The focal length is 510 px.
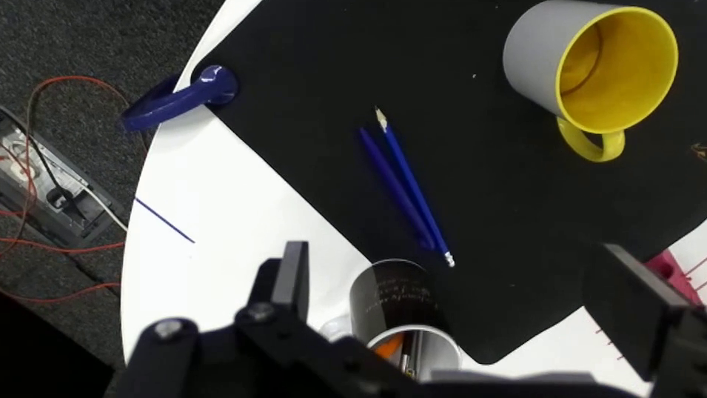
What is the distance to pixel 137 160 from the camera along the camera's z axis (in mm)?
1170

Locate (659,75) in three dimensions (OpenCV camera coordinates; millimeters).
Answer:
(208, -84, 348)

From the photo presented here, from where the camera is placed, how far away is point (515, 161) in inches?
18.02

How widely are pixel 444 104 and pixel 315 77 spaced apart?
0.111 metres

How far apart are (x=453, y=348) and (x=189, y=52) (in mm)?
904

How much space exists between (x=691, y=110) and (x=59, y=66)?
1127mm

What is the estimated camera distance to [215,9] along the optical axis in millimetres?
1048

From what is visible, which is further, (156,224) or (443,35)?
(156,224)

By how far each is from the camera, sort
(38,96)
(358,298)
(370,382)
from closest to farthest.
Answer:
(370,382)
(358,298)
(38,96)

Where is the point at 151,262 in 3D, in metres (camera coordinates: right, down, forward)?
(-0.187, 0.059, 0.467)

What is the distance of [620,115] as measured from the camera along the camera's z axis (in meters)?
0.361

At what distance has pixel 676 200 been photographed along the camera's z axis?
19.36 inches

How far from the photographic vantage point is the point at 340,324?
49.7 centimetres

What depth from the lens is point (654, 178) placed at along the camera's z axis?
18.89 inches

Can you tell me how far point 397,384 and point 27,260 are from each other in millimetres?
1425

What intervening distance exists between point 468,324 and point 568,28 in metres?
0.313

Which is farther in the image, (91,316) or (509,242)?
(91,316)

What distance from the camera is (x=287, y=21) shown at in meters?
0.389

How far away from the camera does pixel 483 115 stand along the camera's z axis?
0.437m

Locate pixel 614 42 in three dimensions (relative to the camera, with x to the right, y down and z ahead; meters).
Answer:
(0.199, -0.119, 0.390)

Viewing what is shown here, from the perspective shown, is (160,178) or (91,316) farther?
(91,316)

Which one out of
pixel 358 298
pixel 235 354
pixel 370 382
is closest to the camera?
pixel 370 382

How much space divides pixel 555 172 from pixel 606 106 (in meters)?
0.098
